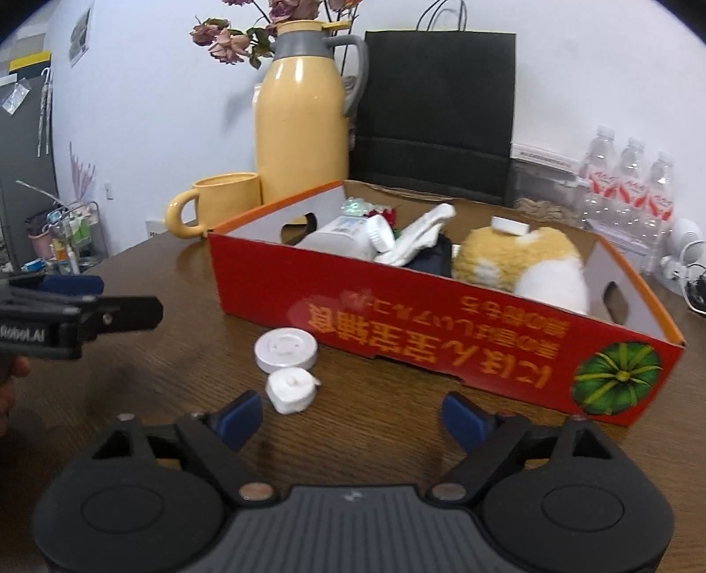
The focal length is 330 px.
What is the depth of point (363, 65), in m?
0.341
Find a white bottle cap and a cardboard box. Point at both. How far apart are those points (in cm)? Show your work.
White bottle cap: at (283, 347), depth ≈ 21.0 cm
Cardboard box: at (508, 345), depth ≈ 16.6 cm
Offset across the image ≈ 13.1 cm
Depth offset = 21.0 - 16.6 = 4.4 cm
Total distance = √(offset across the image² + depth offset²) = √(13.1² + 4.4²) = 13.8 cm
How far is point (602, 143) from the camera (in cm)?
36.7
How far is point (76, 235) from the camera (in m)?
1.132
